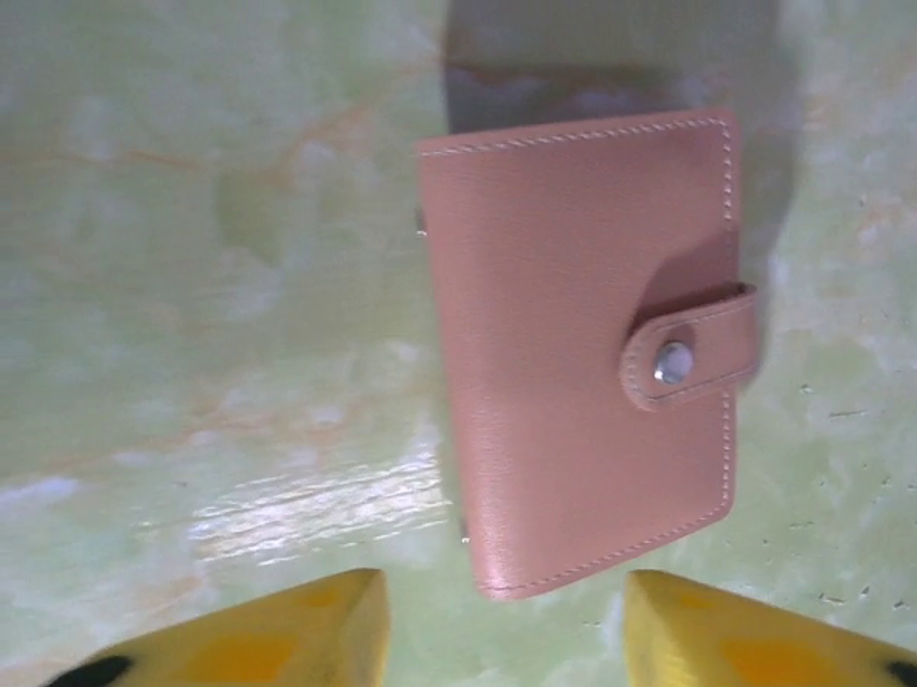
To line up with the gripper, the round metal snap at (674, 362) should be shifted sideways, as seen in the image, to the left.
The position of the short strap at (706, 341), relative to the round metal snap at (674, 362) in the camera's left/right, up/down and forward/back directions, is 0.3 inches right, 0.2 inches up and 0.2 inches forward.
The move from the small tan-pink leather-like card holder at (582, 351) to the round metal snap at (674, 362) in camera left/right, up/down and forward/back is 0.8 inches right, 0.1 inches down and 0.1 inches forward.
